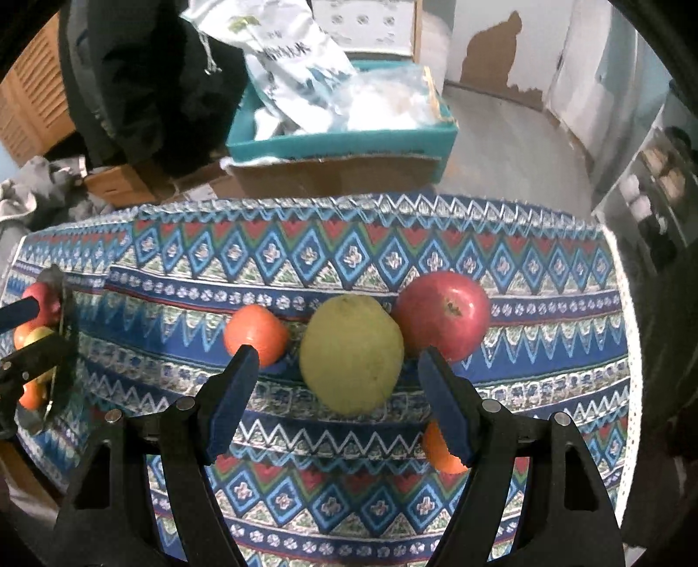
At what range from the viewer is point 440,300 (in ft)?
0.521

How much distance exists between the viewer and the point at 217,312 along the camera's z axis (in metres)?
0.217

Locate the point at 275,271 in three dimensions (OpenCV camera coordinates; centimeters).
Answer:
(-5.2, -0.9, 22.5)

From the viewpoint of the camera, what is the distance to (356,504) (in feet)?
0.496

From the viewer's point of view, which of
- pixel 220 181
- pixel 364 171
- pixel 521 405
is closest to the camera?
pixel 521 405

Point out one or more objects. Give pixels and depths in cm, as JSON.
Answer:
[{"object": "yellow-green pear", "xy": [352, 353], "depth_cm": 14.6}, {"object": "red apple", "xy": [445, 314], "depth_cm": 15.6}]

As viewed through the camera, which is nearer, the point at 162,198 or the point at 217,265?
the point at 217,265

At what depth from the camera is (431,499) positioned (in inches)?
5.80

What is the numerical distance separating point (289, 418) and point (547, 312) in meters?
0.249

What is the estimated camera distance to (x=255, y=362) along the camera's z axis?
10.8cm

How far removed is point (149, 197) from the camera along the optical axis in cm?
70.7

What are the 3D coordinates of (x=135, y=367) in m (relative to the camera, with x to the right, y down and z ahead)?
(-0.186, 0.078, 0.186)

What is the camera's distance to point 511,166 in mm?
782

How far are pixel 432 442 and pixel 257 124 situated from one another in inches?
20.06

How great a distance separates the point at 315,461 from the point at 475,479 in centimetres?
16.1

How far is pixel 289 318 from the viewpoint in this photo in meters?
0.216

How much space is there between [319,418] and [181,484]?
15.6 cm

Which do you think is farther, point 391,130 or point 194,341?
point 391,130
